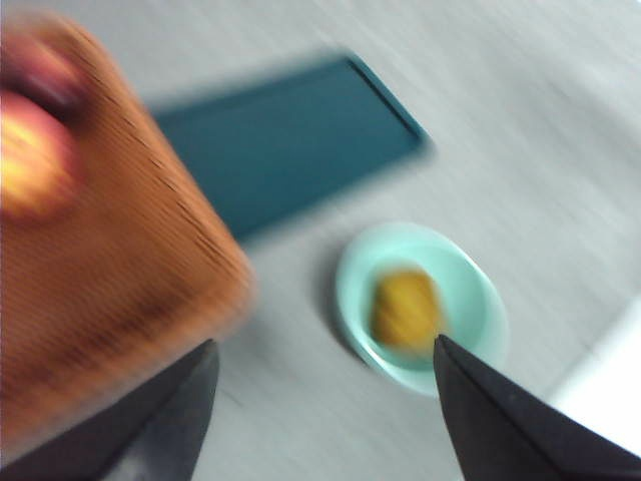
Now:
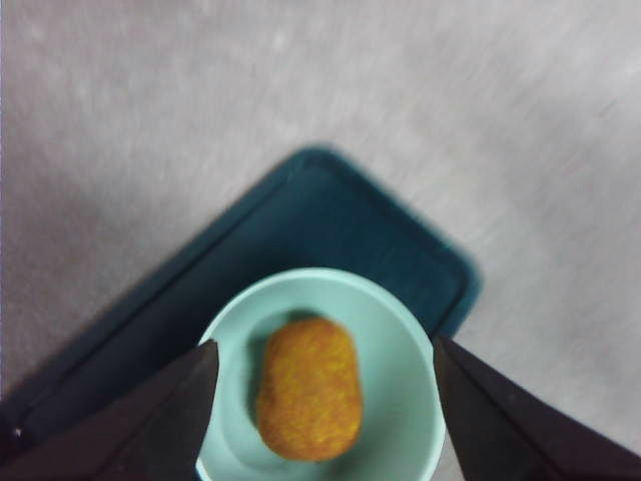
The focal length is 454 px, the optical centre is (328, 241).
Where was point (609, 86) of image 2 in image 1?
[549, 70]
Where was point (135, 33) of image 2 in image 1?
out of view
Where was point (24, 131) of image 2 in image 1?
out of view
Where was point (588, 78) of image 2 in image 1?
[535, 62]
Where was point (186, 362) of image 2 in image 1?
on the gripper
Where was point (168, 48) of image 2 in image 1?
out of view
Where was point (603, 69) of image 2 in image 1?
[548, 60]
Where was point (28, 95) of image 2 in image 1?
out of view
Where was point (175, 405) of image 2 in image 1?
on the gripper
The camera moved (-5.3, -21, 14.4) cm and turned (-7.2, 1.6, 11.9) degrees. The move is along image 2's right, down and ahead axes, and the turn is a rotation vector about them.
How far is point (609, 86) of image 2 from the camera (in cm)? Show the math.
Same point in image 1: (549, 70)
Lens distortion: small
Corrected for the turn = (549, 70) rotated by (7.2, -1.6, -11.9) degrees = (499, -40)
Shift in y = -40 - 86 = -126 px
Pixels from centre = -40 - 241 = -281 px
Depth = (focal length * move down - pixels from centre * move ahead) / shift = (454 * (-21) - (-281) * 14.4) / (-126) = (-9534 - (-4046.4)) / (-126) = -5487.6 / (-126) = 43.6 cm
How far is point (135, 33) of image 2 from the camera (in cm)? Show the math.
Same point in image 1: out of view, so can't triangulate
Estimated depth ~ 34.8 cm
